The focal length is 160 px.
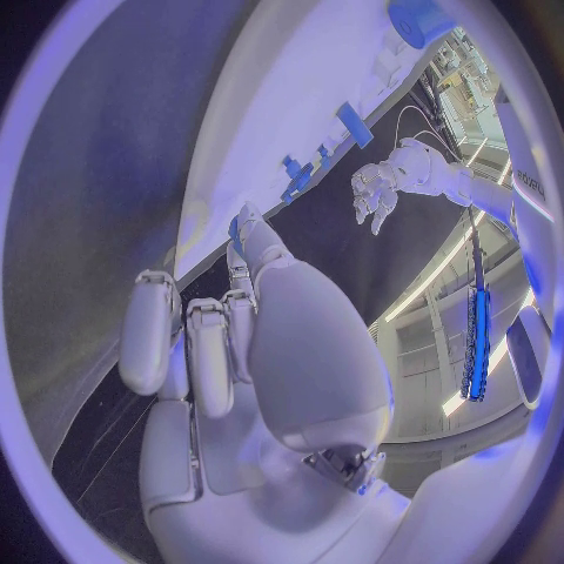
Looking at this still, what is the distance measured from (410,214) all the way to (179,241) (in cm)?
138.8

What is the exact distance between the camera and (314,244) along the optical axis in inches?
44.27

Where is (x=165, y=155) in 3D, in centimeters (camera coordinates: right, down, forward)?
(-5.0, -4.5, 5.2)

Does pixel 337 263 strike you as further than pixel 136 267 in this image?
Yes

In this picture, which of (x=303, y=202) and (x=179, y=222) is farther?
(x=303, y=202)

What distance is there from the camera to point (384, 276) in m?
1.117

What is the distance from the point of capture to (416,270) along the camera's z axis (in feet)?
3.409

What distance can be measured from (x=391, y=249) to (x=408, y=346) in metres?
2.121

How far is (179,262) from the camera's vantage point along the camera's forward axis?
0.482 ft

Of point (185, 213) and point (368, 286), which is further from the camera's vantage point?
point (368, 286)

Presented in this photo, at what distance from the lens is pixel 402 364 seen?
208.6 cm

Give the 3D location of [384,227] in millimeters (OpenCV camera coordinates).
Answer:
(788, -318, 974)

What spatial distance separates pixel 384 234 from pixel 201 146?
1274 millimetres

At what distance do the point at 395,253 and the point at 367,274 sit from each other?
0.271 m

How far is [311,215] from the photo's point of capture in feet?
3.421

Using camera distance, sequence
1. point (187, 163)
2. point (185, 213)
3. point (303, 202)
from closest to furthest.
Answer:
point (187, 163) < point (185, 213) < point (303, 202)

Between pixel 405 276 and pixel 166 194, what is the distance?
1.531 meters

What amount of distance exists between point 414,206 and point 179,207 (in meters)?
1.400

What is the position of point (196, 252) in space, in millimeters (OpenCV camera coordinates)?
(-93, -28, 170)

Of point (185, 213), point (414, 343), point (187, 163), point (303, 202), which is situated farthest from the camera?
point (414, 343)

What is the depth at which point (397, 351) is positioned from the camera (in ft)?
7.367

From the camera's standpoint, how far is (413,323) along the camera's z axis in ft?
7.487

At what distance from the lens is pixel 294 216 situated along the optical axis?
1062 mm
